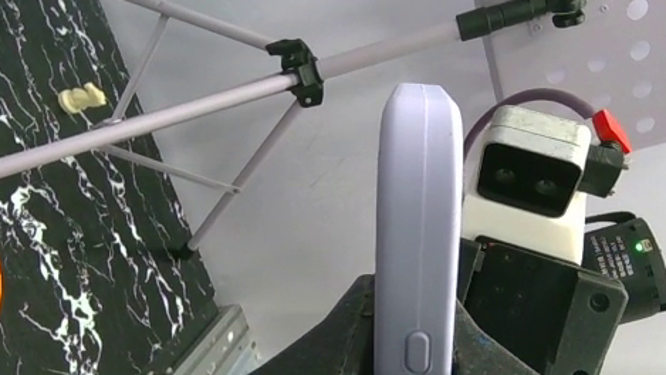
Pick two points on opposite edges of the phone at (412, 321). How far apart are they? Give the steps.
Actual size: about 1.2 cm
Edges: (373, 321), (453, 323)
Apparent size = sqrt((453 - 373)^2 + (323 - 321)^2) = 80 px
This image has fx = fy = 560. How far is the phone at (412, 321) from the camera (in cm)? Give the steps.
Depth = focal length * actual size / apparent size = 560 * 1.2 / 80 = 8.4 cm
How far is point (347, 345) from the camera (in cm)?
9.7
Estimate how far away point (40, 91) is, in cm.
54.1
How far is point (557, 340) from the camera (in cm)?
22.5
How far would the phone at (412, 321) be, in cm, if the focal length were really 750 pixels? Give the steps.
Depth = focal length * actual size / apparent size = 750 * 1.2 / 80 = 11.2 cm
